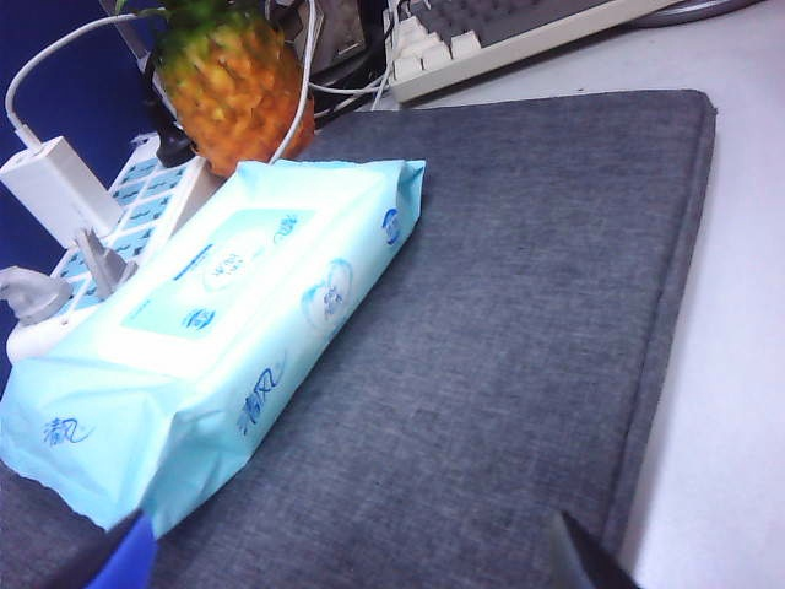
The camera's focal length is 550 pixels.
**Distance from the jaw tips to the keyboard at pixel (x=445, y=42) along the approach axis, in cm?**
43.0 cm.

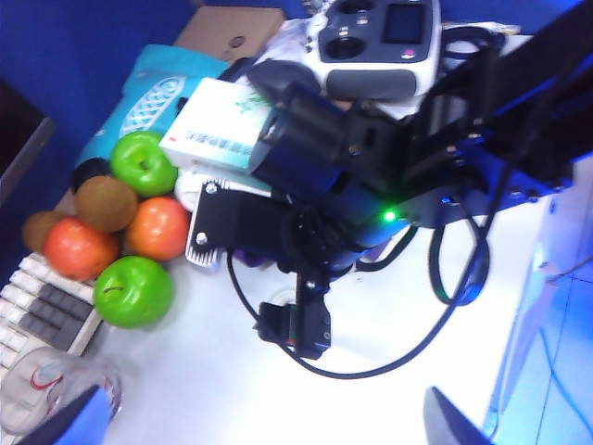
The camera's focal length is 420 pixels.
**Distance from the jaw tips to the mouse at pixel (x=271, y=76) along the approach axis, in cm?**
40.3 cm.

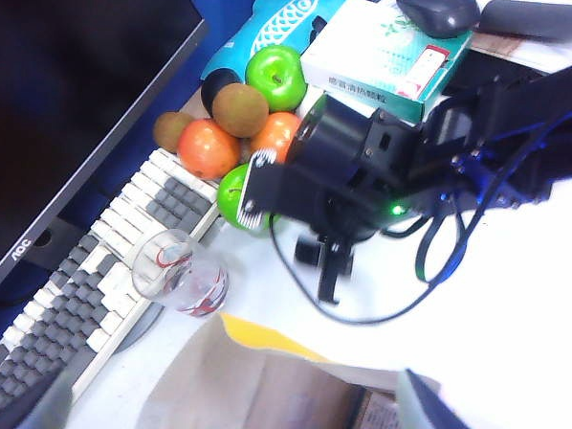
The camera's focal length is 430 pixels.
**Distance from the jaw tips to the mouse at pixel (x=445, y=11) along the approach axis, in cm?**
40.5 cm.

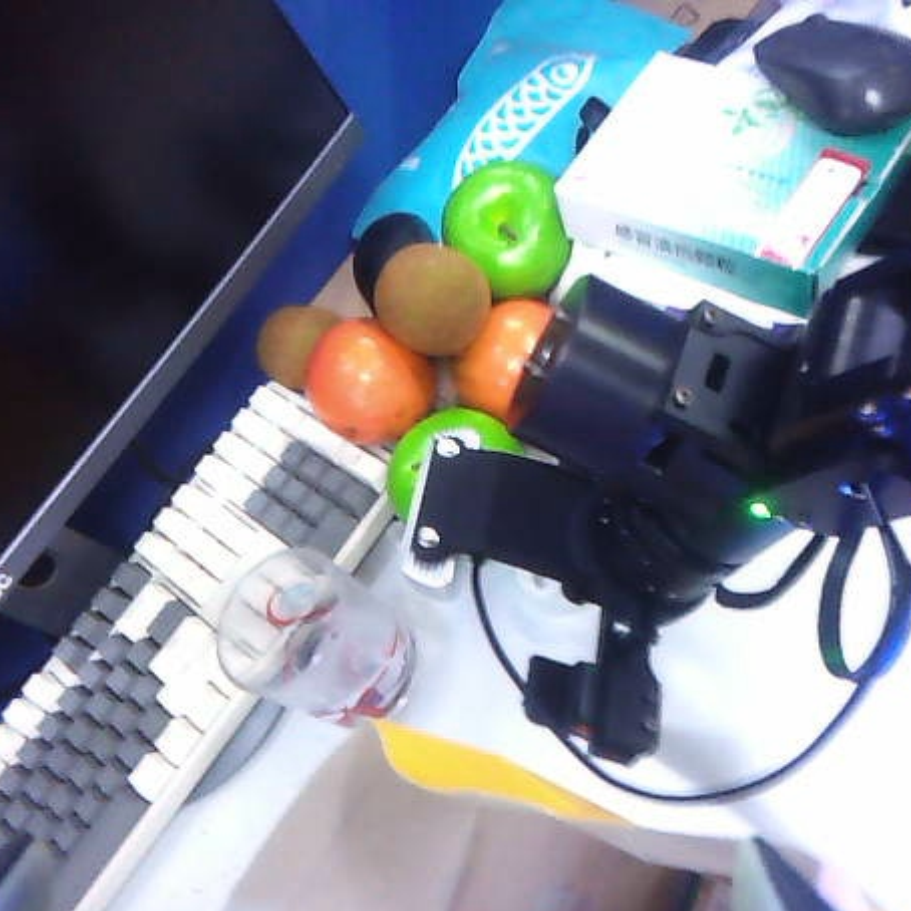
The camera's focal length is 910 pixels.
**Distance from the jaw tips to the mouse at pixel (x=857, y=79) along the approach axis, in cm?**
40.2 cm.

